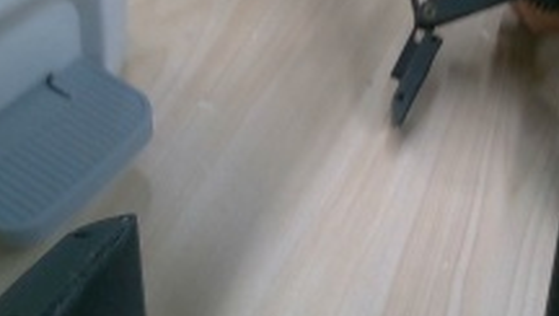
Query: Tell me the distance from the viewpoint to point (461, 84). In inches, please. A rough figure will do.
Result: about 11 in
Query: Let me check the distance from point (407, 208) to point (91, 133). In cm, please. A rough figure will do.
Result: about 13 cm
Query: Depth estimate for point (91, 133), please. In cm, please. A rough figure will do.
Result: about 19 cm
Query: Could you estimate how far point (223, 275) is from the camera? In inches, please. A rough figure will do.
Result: about 8 in
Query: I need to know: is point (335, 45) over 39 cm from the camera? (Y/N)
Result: N
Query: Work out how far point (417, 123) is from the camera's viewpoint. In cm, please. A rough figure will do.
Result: about 26 cm
